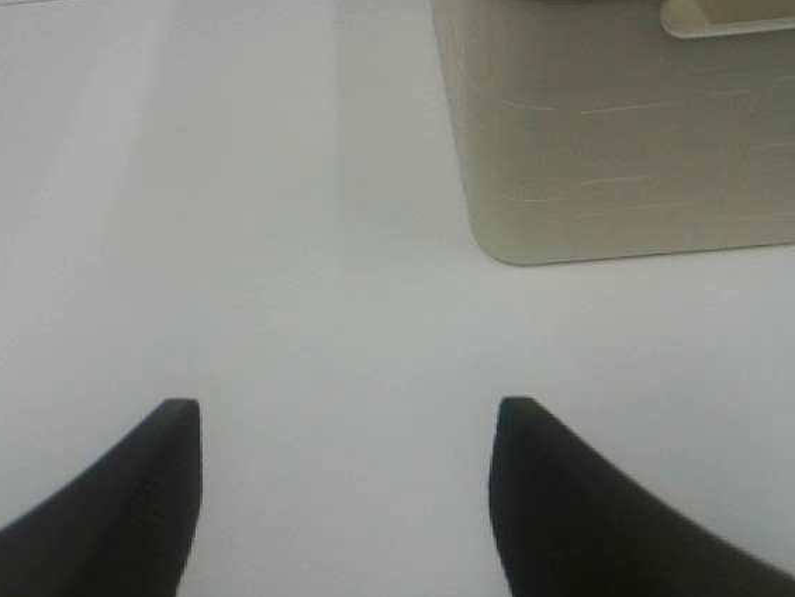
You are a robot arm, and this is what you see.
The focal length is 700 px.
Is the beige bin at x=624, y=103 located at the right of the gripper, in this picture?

Yes.

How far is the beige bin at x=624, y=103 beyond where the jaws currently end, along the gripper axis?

0.205 metres.

